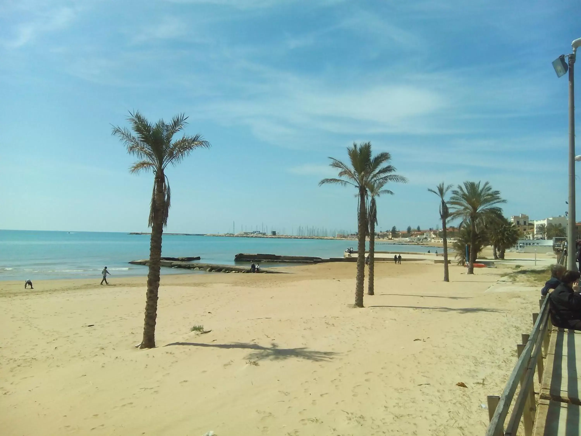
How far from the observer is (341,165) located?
1608cm

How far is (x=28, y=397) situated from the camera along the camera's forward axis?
24.8ft

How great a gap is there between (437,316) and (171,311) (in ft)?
34.5

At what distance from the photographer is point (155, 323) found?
10828 mm

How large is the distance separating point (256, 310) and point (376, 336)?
7.16 meters

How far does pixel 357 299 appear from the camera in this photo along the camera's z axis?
15875mm

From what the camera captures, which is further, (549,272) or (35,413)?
(549,272)

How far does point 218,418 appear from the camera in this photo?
6.10 m

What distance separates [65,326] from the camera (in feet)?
45.8

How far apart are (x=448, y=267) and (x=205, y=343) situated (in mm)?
33164

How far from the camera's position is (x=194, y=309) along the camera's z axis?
57.7 ft

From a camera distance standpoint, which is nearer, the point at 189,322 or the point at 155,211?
the point at 155,211

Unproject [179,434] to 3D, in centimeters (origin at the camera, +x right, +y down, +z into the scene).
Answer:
(-156, 305, 570)

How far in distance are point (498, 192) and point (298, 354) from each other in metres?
28.4

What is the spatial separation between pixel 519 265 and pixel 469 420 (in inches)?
1347

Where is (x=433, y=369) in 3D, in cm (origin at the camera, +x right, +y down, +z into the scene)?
(265, 282, 754)

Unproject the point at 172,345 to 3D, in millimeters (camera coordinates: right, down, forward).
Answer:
(-3074, 3316, 10547)

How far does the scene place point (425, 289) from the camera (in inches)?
903

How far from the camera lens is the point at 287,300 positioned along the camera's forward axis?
19781 millimetres

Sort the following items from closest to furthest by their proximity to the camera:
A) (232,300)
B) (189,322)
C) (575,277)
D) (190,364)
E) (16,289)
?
(575,277)
(190,364)
(189,322)
(232,300)
(16,289)

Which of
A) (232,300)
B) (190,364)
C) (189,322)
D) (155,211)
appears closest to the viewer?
(190,364)

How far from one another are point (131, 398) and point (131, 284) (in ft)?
83.8

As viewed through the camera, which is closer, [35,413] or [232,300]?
[35,413]
